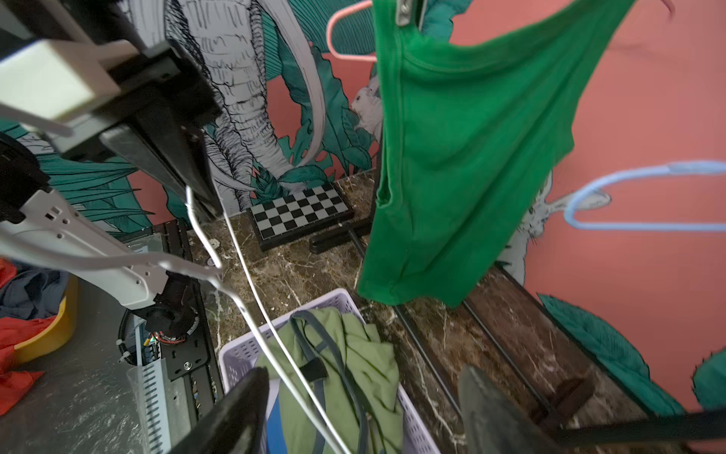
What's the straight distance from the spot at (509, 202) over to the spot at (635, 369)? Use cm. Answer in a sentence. The spot at (509, 202) and the spot at (635, 369) are 48.1 centimetres apart.
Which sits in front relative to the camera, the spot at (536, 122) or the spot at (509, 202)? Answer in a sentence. Depth-wise, of the spot at (536, 122) and the spot at (509, 202), the nearer is the spot at (536, 122).
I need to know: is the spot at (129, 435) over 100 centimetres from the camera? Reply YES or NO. NO
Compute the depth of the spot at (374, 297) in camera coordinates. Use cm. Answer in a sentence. By my estimate, the spot at (374, 297) is 59.6 centimetres from the camera.
